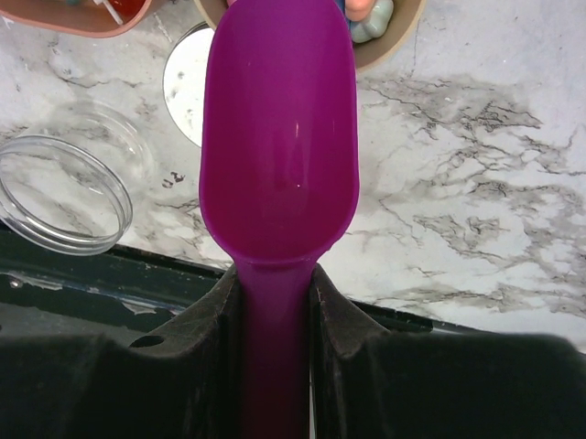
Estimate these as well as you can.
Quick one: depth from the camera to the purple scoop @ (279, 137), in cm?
About 14.5 centimeters
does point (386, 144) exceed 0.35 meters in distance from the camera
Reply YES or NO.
NO
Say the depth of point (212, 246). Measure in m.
About 0.318 meters
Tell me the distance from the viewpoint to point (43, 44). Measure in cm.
About 21.4 centimeters
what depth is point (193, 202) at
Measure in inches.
About 11.3 inches
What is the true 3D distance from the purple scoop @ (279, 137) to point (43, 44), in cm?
About 17.7 centimeters
